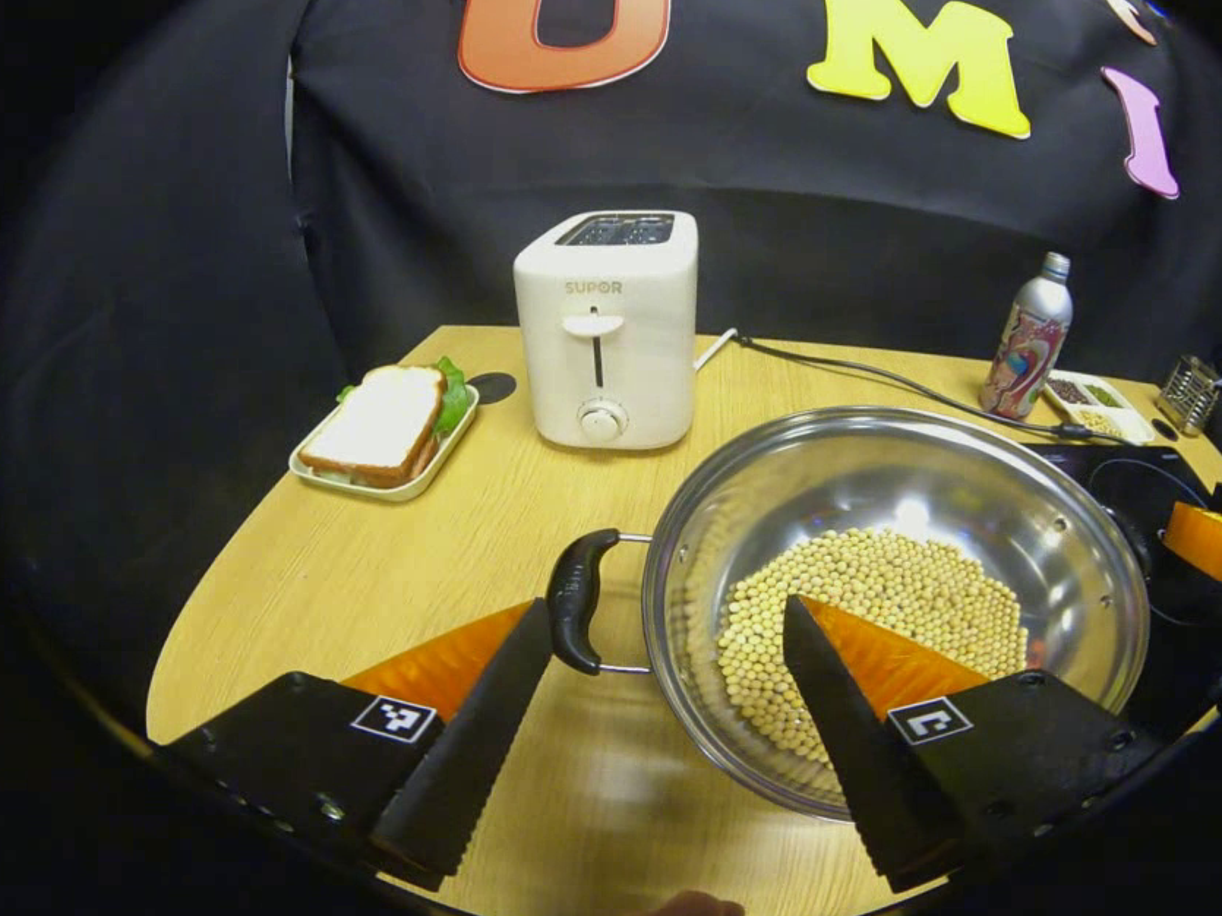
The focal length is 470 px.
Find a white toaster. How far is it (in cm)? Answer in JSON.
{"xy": [608, 268], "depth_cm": 25.4}
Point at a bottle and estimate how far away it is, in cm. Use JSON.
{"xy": [1044, 300], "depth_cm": 30.9}
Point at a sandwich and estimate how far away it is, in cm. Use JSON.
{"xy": [373, 447], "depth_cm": 27.0}
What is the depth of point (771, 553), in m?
0.25
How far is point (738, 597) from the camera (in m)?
0.23
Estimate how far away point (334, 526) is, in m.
0.25
